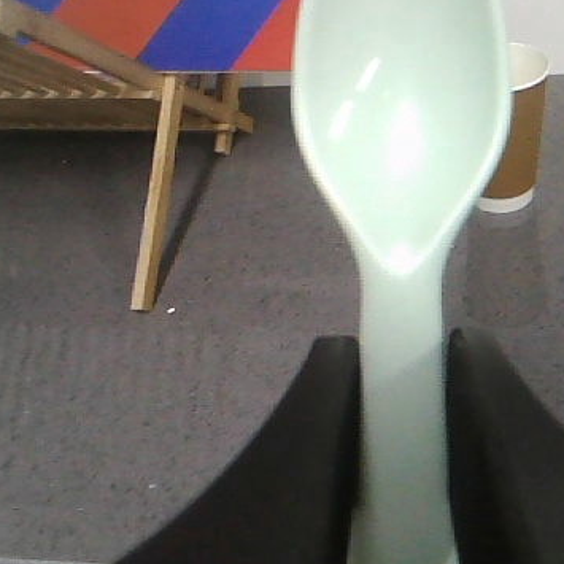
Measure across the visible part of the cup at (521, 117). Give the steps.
Actual span ≈ 14.3 cm
Edge pixels: (502, 211), (535, 49)
Span in the image = √((535 - 502)² + (211 - 49)²) = 165 px
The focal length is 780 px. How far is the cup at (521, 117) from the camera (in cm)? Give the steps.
Distance from the camera = focal length · actual span / span in the image = 780 · 14.3 / 165 = 67.6 cm
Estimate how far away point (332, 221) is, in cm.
71.4
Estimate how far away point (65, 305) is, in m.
0.658
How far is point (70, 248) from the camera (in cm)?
72.5
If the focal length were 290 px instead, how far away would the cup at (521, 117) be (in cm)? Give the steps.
Distance from the camera = focal length · actual span / span in the image = 290 · 14.3 / 165 = 25.1 cm
